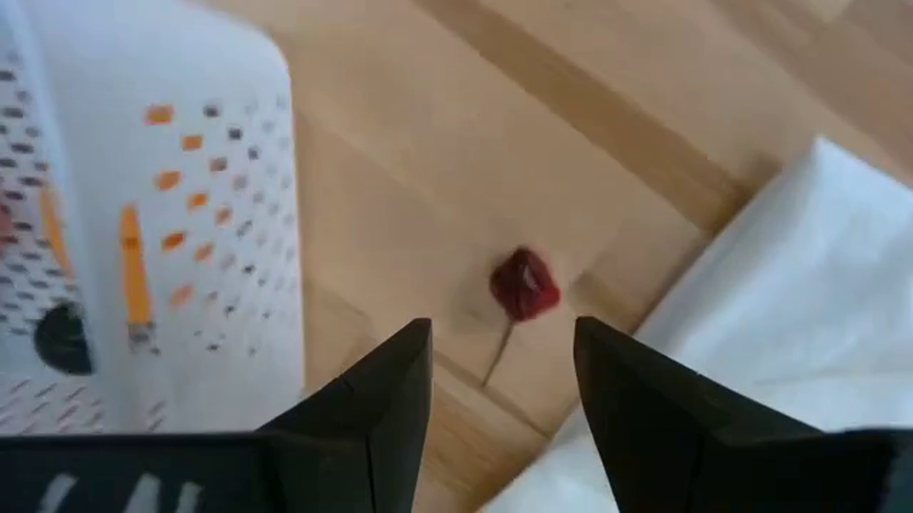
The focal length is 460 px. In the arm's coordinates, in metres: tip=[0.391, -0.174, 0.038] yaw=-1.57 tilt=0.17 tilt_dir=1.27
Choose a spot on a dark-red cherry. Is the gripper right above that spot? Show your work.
Dark-red cherry: pixel (527, 285)
Going straight down, the gripper lands at: (516, 296)
Error right in the picture ≈ 0.003 m
Error up in the picture ≈ 0.004 m
Picture right, in the arm's axes = (cos(yaw), sin(yaw)) = (cos(-1.57), sin(-1.57)) = (0.001, -1.000)
Picture up, in the arm's axes = (-sin(yaw), cos(yaw)) = (1.000, 0.001)
Move = error right * picture right + error up * picture up = 0.003 * (0.001, -1.000) + 0.004 * (1.000, 0.001) = (0.004, -0.003) m
Goal = tip + move = (0.391, -0.174) + (0.004, -0.003) = (0.395, -0.177) m
Distance to move = sqrt(0.004^2 + (-0.003)^2) = 0.005 m
Lined up (within 0.02 m)? 0.005 < 0.02, so yes
